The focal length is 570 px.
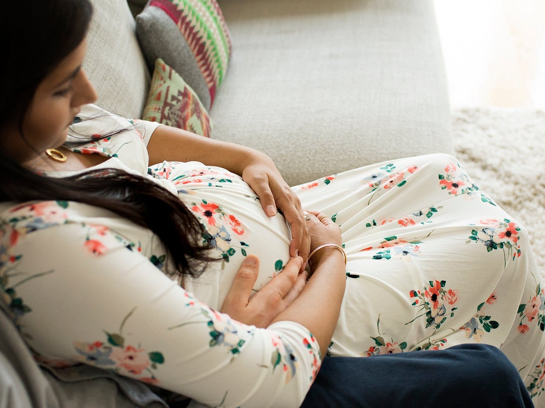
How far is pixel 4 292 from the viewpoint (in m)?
0.68

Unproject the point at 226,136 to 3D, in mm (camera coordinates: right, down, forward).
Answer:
(-137, -202, 1696)

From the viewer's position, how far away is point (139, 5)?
1873 mm

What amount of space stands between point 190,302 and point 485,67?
2.57m

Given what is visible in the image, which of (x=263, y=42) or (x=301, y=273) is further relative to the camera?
(x=263, y=42)

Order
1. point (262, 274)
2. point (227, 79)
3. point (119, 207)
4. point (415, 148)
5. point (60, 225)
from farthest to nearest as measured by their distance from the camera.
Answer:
1. point (227, 79)
2. point (415, 148)
3. point (262, 274)
4. point (119, 207)
5. point (60, 225)

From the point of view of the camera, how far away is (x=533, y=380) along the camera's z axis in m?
1.20

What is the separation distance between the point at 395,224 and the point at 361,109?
58 centimetres

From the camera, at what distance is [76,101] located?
811mm

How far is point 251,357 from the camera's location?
29.8 inches

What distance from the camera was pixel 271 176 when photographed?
1.19m

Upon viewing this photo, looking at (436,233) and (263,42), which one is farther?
(263,42)

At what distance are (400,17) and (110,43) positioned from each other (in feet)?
3.88

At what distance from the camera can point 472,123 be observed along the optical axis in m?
2.37

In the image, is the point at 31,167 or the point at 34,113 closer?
the point at 34,113

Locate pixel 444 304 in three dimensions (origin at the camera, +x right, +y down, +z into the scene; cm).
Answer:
(33, 19, 107)

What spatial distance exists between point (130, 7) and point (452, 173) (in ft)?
3.90

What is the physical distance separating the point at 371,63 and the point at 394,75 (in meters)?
0.10

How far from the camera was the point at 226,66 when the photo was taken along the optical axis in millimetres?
1934

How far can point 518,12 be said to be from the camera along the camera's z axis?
11.0 ft

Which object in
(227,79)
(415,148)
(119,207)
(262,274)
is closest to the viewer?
(119,207)

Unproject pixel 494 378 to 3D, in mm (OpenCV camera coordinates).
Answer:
(340, 268, 857)

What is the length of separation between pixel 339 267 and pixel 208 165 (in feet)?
1.36
